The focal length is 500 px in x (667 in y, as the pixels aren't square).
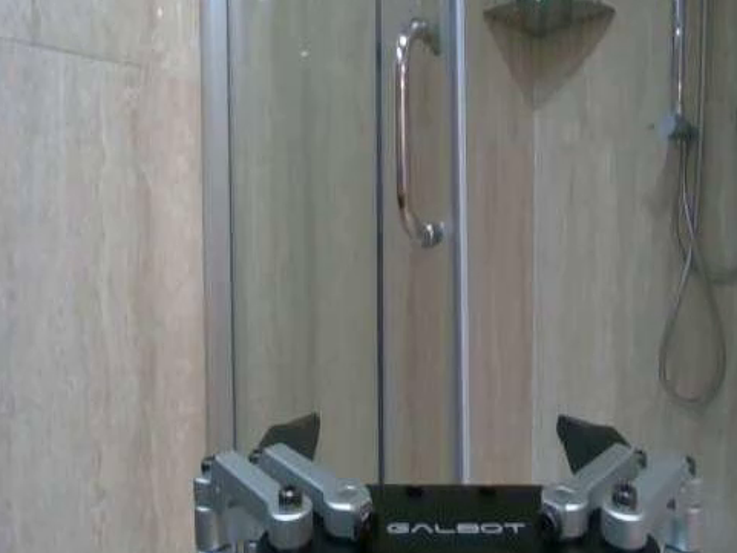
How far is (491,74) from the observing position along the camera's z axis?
116.4 centimetres

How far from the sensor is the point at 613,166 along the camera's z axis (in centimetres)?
110.0

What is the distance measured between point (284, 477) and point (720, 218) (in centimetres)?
107.6

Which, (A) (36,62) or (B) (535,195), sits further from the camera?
(B) (535,195)

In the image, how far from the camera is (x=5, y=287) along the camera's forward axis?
63.6 centimetres

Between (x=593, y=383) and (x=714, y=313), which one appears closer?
(x=714, y=313)

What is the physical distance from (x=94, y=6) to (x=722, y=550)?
1.282 m

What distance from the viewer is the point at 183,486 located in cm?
76.5

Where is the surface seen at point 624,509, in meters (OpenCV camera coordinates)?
(0.066, 0.045, 0.123)

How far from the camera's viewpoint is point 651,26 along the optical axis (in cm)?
102.9

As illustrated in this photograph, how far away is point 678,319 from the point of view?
39.11 inches

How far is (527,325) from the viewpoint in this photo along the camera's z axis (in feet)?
4.133

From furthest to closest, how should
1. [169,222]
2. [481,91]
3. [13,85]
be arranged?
[481,91] → [169,222] → [13,85]

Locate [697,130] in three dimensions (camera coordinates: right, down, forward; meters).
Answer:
(0.673, -0.223, 0.955)

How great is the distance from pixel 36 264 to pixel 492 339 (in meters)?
0.897

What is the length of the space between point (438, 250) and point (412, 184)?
5.1 cm

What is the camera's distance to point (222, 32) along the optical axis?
2.434 ft

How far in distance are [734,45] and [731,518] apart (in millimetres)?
699

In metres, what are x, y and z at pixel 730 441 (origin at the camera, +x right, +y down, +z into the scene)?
(0.713, 0.245, 0.921)

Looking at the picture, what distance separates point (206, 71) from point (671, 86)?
0.906 meters

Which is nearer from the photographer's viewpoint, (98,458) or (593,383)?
(98,458)

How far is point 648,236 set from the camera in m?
1.038

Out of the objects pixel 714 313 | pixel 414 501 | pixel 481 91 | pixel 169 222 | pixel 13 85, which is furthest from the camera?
pixel 481 91
